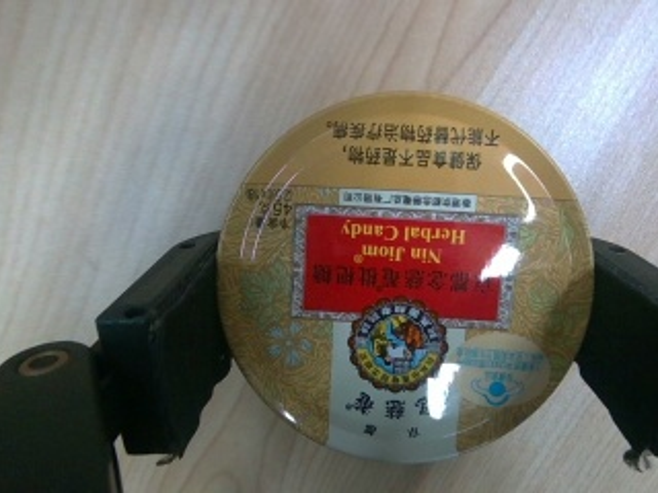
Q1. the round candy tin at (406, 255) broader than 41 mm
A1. yes

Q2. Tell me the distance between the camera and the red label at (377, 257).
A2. 81 mm

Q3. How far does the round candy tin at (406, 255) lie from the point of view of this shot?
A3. 81 mm

